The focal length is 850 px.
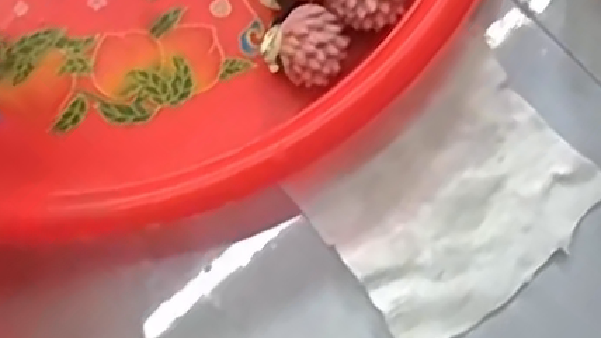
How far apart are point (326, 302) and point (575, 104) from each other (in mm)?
83

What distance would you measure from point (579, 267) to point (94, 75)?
0.444 ft

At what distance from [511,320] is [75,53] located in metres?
0.134

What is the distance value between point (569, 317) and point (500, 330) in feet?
0.056

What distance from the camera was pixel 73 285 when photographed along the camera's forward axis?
0.218 meters

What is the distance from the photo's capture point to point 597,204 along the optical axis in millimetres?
216

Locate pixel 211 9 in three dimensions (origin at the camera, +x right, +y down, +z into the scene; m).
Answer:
(-0.025, -0.044, 0.233)

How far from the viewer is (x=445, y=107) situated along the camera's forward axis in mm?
221

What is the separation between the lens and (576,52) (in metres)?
0.226

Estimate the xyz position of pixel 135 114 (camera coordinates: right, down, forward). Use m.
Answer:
(-0.044, -0.015, 0.226)

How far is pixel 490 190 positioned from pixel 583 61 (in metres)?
0.044

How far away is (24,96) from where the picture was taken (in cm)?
22.9

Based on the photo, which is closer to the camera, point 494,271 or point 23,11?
point 494,271

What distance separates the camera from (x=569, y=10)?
0.745ft

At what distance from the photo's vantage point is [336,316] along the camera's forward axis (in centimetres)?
21.5

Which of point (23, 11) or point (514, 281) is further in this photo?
point (23, 11)

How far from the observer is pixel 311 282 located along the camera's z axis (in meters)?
0.216

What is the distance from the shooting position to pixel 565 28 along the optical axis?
0.744 feet

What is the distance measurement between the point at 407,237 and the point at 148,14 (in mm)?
93

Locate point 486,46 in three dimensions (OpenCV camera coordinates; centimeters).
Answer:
(4.9, -3.2, 22.4)
